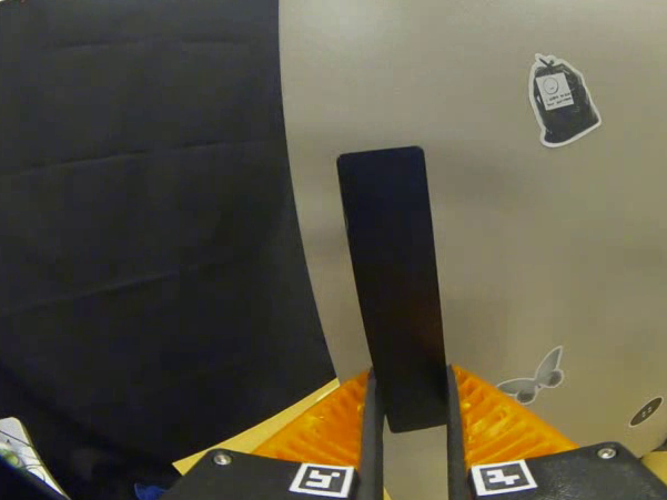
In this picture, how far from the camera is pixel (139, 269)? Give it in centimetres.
86.5 centimetres
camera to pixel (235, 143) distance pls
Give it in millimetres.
1017 millimetres
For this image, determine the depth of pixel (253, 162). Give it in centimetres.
105.8 centimetres
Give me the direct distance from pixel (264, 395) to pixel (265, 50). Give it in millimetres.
1288 millimetres
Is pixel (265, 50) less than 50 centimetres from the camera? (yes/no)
No
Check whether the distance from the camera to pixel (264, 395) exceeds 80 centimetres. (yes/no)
Yes
